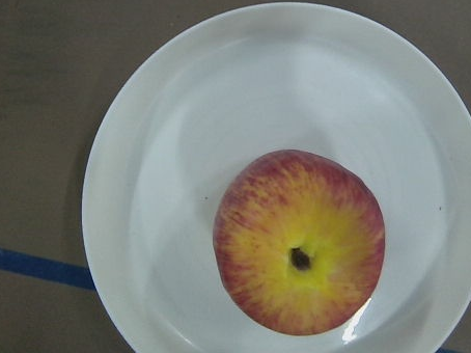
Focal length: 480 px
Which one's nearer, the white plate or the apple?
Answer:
apple
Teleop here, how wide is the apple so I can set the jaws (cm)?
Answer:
6.4
